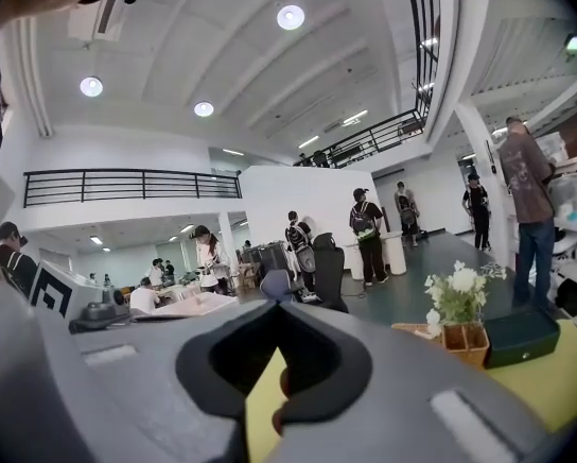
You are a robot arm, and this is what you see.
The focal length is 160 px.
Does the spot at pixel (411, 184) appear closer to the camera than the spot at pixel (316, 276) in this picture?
no
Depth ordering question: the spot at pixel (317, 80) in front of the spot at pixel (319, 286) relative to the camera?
no
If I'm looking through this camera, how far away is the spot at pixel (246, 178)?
around 15.8 feet
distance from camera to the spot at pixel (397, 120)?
around 12.1 feet
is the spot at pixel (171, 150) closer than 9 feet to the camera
no
